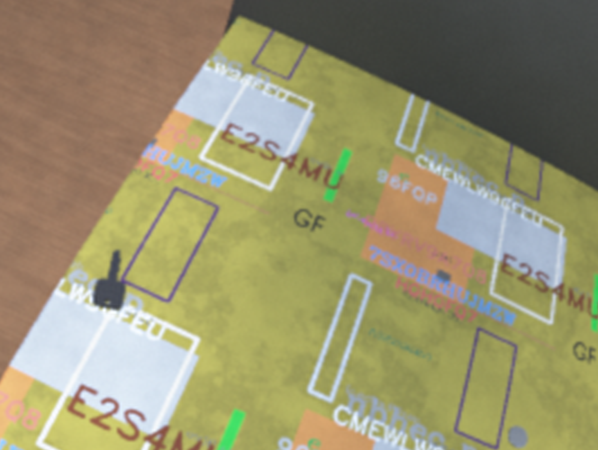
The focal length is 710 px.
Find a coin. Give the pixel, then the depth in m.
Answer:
(518, 437), 0.527 m

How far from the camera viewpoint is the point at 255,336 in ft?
1.691

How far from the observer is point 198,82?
64.8 centimetres

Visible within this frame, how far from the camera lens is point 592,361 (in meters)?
0.597

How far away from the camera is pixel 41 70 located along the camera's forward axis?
1637mm

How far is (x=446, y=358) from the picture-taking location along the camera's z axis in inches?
21.75

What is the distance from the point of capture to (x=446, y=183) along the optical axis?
66.5cm

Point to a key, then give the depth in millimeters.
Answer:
(111, 286), 501 millimeters
